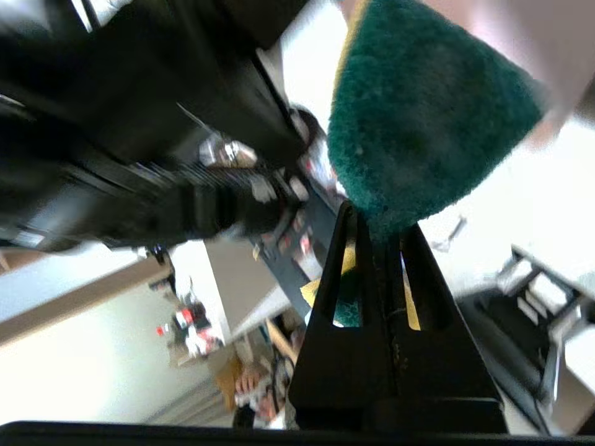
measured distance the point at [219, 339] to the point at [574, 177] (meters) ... 1.68
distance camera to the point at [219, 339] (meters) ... 1.73
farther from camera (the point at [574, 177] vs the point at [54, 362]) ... point at [54, 362]
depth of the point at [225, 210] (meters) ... 0.50
